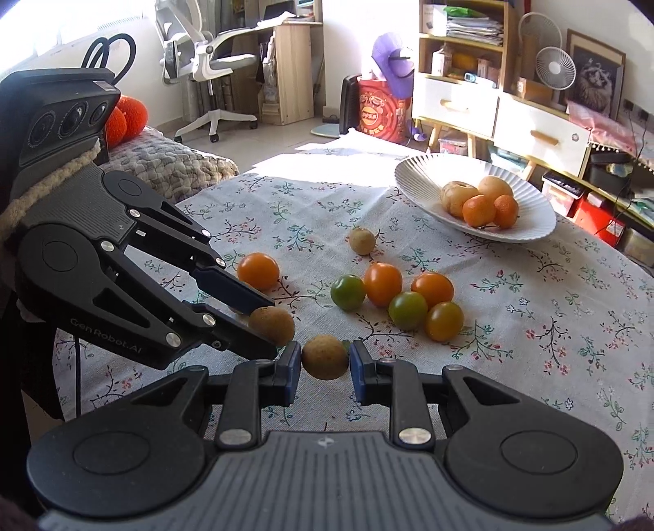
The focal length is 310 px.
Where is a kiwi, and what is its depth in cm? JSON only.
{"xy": [325, 360], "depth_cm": 13.3}
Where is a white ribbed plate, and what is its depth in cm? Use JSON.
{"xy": [421, 176], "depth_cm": 36.3}
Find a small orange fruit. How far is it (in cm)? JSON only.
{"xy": [478, 209], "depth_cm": 27.9}
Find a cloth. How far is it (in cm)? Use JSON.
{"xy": [557, 310], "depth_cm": 22.4}
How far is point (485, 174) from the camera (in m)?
0.372
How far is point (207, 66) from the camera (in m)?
1.266
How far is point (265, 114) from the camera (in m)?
1.775
